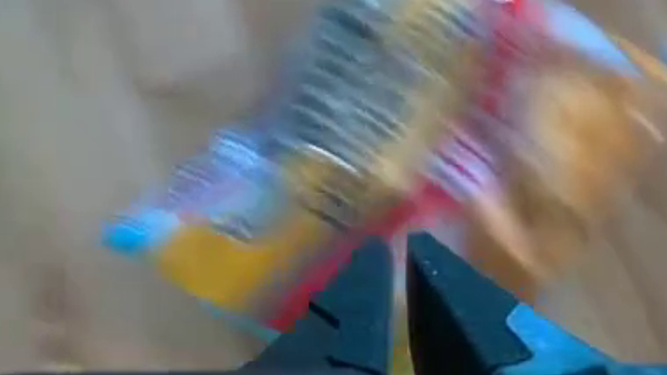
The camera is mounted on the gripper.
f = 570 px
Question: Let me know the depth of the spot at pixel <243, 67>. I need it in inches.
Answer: ~7.6 in

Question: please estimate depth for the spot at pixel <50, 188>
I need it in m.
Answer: ~0.194 m

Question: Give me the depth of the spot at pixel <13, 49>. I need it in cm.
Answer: ~20.1 cm

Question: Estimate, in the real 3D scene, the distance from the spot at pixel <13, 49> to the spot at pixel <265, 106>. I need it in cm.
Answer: ~9.3 cm

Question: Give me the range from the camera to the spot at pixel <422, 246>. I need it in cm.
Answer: ~9.9 cm

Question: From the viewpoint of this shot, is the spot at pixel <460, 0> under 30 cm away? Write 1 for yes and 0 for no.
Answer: 1

